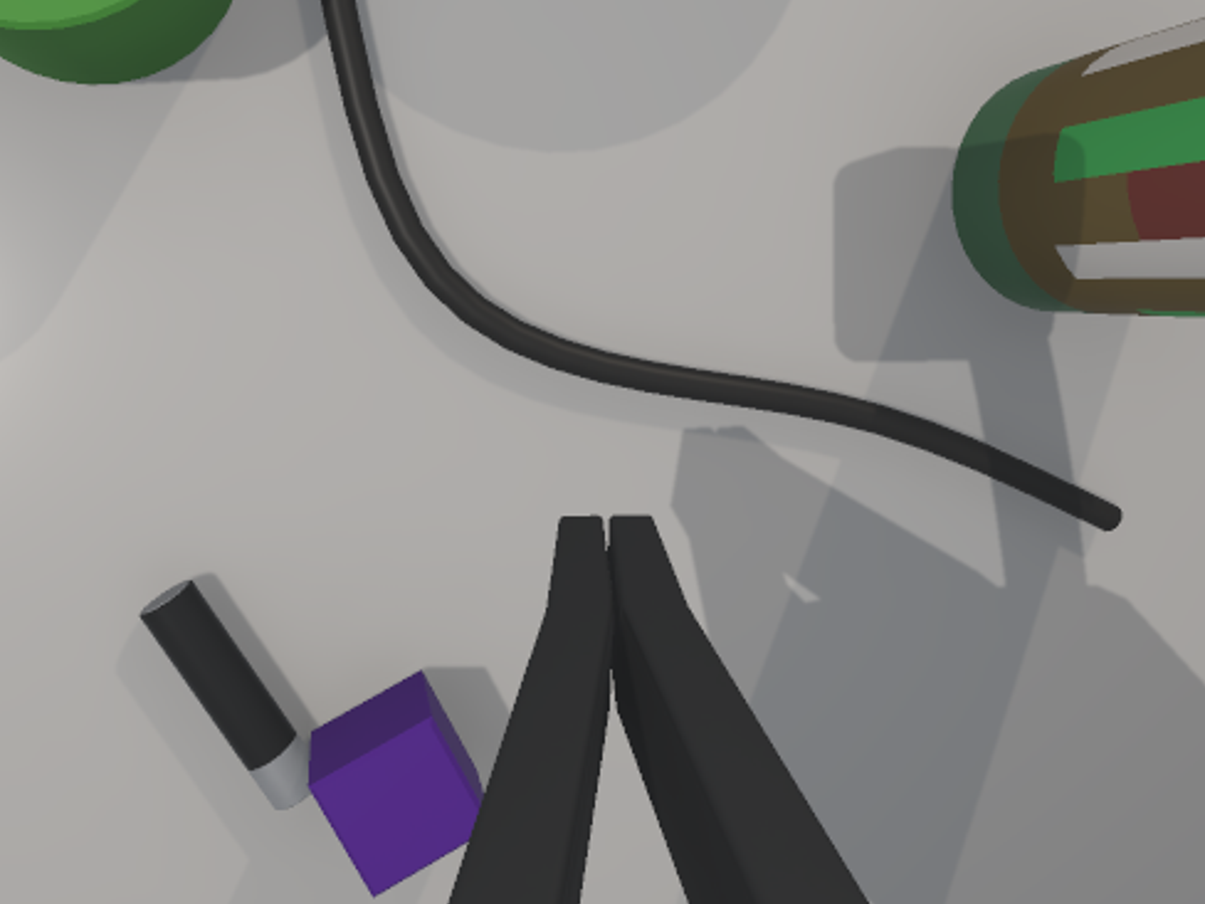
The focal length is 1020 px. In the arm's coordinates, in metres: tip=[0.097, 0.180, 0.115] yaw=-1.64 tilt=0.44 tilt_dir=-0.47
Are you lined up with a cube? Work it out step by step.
Cube: pixel (396, 784)
Where the gripper would land: (512, 472)
Offset right in the picture ≈ -0.025 m
Offset up in the picture ≈ -0.048 m
Picture right, in the arm's axes = (cos(yaw), sin(yaw)) = (cos(-1.64), sin(-1.64)) = (-0.069, -0.998)
Picture up, in the arm's axes = (-sin(yaw), cos(yaw)) = (0.998, -0.069)
Move = offset right × picture right + offset up × picture up = -0.025 × (-0.069, -0.998) + (-0.048) × (0.998, -0.069) = (-0.046, 0.028) m
New position = tip + move = (0.097, 0.180) + (-0.046, 0.028) = (0.051, 0.208) m
Length of the move = √((-0.046)² + 0.028²) = 0.054 m
Lined up (within 0.02 m)? 0.054 ≥ 0.02, so no
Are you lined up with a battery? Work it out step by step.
Battery: pixel (230, 692)
Where the gripper would land: (512, 472)
Offset right in the picture ≈ -0.053 m
Offset up in the picture ≈ -0.035 m
Picture right, in the arm's axes = (cos(yaw), sin(yaw)) = (cos(-1.64), sin(-1.64)) = (-0.069, -0.998)
Picture up, in the arm's axes = (-sin(yaw), cos(yaw)) = (0.998, -0.069)
Move = offset right × picture right + offset up × picture up = -0.053 × (-0.069, -0.998) + (-0.035) × (0.998, -0.069) = (-0.031, 0.055) m
New position = tip + move = (0.097, 0.180) + (-0.031, 0.055) = (0.066, 0.235) m
Length of the move = √((-0.031)² + 0.055²) = 0.063 m
Lined up (within 0.02 m)? 0.063 ≥ 0.02, so no
